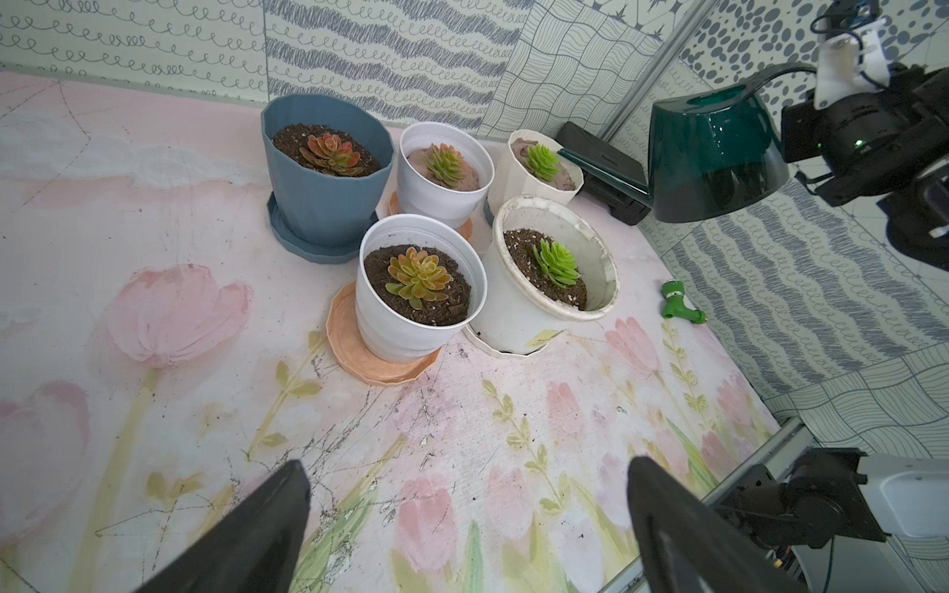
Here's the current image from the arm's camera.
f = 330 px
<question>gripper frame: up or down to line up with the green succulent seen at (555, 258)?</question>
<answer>down</answer>
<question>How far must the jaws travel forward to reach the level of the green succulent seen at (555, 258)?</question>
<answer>31.2 centimetres</answer>
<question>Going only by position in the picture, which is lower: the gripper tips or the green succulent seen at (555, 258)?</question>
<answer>the gripper tips</answer>
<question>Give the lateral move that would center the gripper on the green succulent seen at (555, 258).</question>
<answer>10.5 centimetres to the right</answer>
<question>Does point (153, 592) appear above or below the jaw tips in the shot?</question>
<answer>below</answer>
